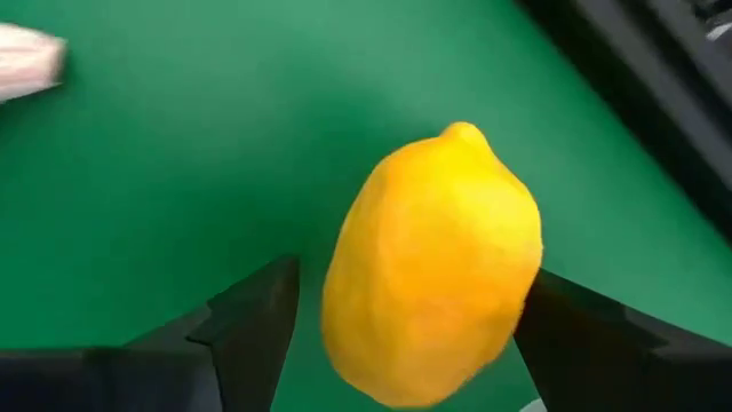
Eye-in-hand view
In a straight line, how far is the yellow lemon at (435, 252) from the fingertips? roughly 1.4 inches
